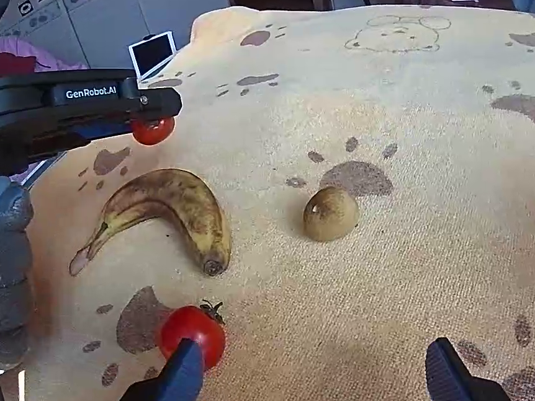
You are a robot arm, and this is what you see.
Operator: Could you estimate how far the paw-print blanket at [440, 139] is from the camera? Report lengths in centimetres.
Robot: Roughly 23.2 cm.
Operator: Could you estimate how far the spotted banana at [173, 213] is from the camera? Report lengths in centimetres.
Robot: Roughly 20.9 cm.
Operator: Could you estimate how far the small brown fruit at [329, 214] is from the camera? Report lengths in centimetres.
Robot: Roughly 18.4 cm.
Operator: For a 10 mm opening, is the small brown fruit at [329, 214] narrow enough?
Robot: no
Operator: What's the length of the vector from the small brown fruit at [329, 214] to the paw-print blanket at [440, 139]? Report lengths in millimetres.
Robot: It's about 105 mm.
